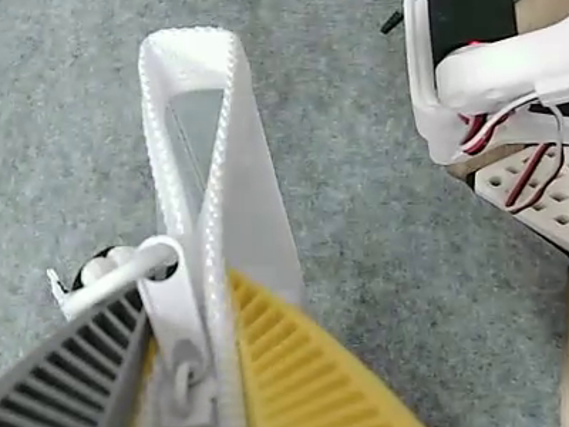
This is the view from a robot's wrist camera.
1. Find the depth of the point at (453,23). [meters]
0.22
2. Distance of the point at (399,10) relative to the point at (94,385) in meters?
0.29
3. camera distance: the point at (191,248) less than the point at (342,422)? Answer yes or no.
no
